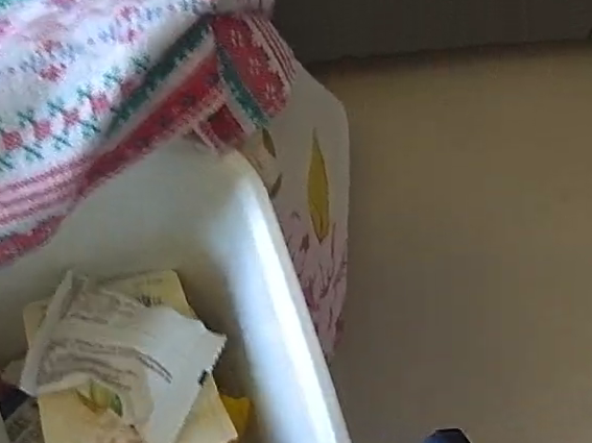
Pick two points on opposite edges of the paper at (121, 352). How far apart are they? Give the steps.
True size: about 5.7 cm
Endpoints: (99, 404), (144, 302)
Apparent size = sqrt((144 - 99)^2 + (404 - 302)^2) = 111 px
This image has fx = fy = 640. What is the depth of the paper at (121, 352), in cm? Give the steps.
Distance from the camera = focal length * true size / apparent size = 640 * 5.7 / 111 = 32.9 cm
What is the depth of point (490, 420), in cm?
48.5
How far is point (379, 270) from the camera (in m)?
0.531
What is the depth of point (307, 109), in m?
0.345
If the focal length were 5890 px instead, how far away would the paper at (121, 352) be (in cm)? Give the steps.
Distance from the camera = focal length * true size / apparent size = 5890 * 5.7 / 111 = 302.5 cm
